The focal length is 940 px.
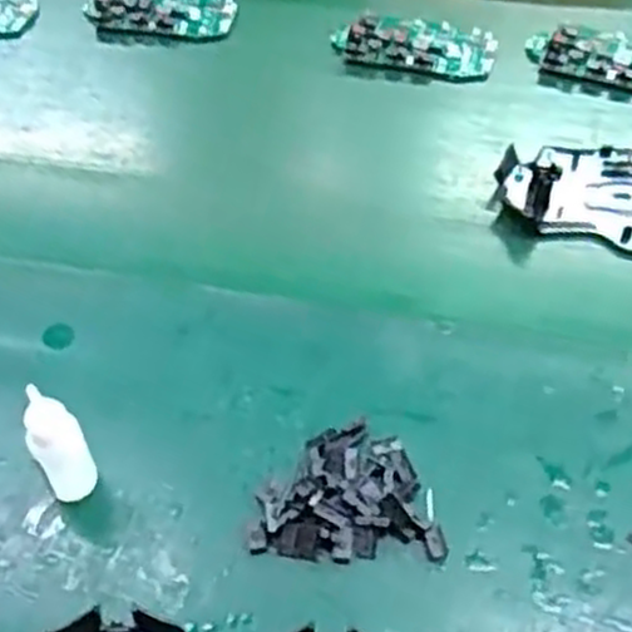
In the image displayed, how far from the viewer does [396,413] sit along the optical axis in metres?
0.425

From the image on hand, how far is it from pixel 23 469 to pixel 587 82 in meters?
0.391

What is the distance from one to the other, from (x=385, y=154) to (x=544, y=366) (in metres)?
0.162

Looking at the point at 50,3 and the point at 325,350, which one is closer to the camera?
the point at 325,350

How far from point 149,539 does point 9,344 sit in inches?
5.07

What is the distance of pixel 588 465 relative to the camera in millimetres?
408

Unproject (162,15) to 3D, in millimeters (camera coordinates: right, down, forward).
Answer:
(-100, -194, 611)

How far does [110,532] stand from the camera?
392mm

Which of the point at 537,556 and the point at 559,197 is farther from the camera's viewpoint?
the point at 559,197

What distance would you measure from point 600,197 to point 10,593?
0.355 meters

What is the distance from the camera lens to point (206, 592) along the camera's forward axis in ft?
1.236

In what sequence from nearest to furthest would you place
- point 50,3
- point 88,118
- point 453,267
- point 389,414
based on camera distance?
point 389,414
point 453,267
point 88,118
point 50,3

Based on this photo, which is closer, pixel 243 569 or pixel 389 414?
pixel 243 569

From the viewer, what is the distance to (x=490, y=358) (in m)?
0.445

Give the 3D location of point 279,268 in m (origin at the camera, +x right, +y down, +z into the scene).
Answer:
(-0.019, -0.024, 0.485)

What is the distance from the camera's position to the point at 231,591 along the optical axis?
377mm

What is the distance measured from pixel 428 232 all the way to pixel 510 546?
0.180 m

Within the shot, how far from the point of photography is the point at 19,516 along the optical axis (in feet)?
1.301

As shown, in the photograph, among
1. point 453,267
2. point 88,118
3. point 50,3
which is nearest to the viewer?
point 453,267

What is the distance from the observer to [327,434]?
41.3 centimetres

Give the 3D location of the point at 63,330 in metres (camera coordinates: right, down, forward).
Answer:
(-0.125, 0.007, 0.457)

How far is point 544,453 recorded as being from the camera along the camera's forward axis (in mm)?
412
